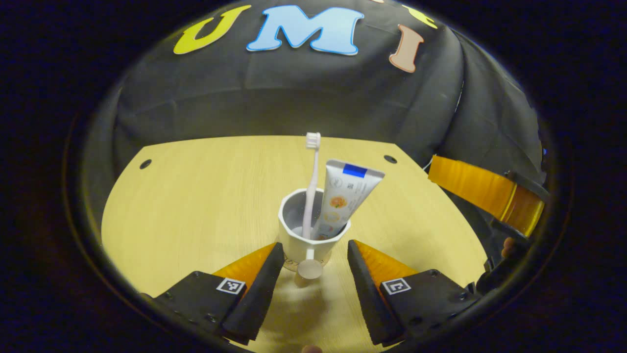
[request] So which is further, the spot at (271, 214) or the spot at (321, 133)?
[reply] The spot at (321, 133).
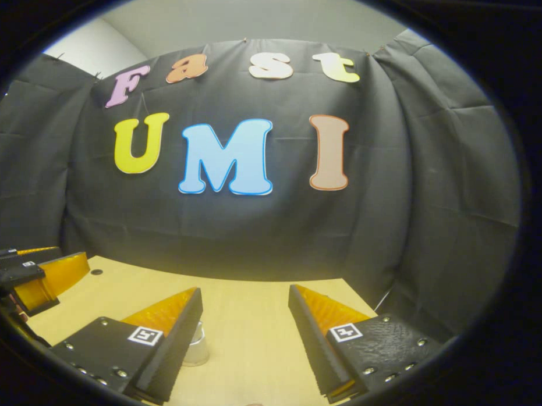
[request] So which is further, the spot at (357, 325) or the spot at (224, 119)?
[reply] The spot at (224, 119).
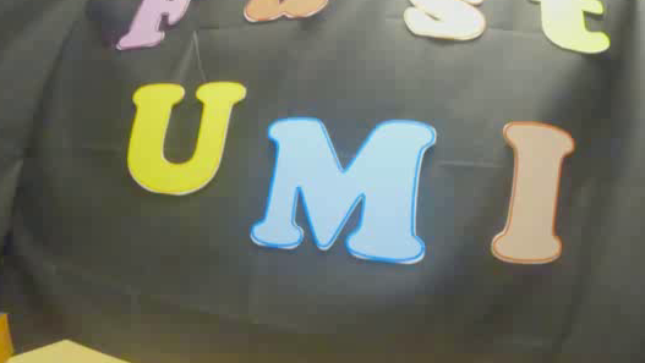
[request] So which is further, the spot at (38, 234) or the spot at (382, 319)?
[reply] The spot at (38, 234).
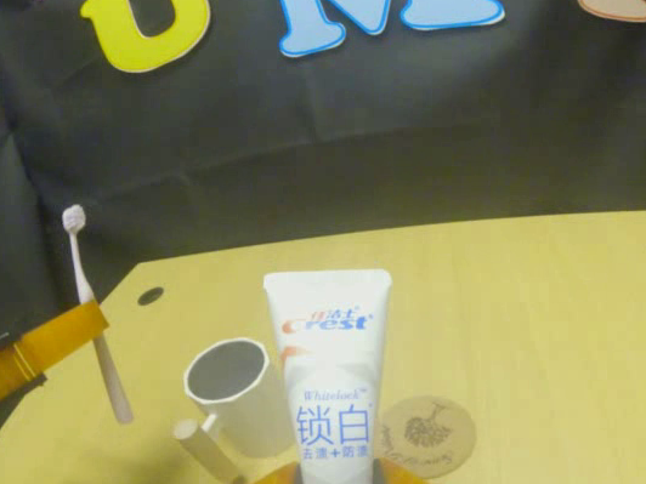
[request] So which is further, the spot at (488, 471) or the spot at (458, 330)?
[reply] The spot at (458, 330).
